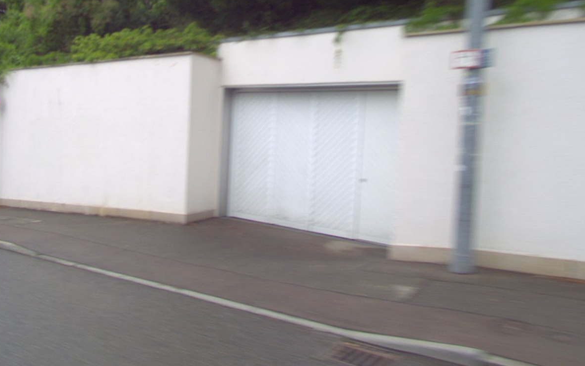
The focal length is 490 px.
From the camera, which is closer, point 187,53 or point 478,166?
point 478,166

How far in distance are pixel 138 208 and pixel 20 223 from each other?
9.17 feet

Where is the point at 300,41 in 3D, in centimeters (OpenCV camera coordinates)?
(13, -231, 829)

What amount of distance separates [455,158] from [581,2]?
231cm

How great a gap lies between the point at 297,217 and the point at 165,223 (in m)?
2.45

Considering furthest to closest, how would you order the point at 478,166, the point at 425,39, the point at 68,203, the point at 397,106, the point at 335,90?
1. the point at 68,203
2. the point at 335,90
3. the point at 397,106
4. the point at 425,39
5. the point at 478,166

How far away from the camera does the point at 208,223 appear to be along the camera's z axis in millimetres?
9298

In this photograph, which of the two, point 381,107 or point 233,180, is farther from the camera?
point 233,180

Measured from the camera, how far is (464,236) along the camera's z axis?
593cm

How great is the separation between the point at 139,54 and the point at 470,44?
6.51m

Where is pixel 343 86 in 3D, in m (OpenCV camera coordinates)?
(0.81, -1.54, 8.19)

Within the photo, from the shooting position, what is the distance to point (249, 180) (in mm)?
9379

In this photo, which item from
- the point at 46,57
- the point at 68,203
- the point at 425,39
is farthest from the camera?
the point at 46,57

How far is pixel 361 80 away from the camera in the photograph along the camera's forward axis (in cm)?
780

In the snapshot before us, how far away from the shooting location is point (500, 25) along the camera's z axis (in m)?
5.98

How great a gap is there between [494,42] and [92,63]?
806 centimetres

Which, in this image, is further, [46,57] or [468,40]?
[46,57]

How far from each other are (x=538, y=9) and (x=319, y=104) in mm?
3355

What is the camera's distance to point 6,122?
12.1 m

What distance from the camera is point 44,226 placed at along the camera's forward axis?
939 centimetres

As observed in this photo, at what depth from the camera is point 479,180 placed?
5.95 m

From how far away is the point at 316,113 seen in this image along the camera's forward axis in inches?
338

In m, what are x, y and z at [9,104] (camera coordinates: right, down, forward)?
(-7.47, -1.99, 11.96)
